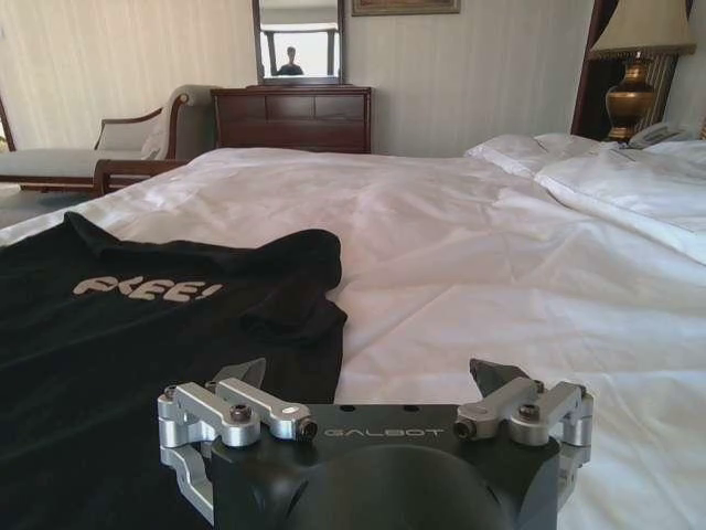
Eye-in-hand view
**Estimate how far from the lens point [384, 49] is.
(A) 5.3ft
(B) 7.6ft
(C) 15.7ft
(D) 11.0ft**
(D)

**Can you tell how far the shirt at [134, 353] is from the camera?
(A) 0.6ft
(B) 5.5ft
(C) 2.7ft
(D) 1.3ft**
(D)

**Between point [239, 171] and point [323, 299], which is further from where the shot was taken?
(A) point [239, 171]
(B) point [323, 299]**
(A)

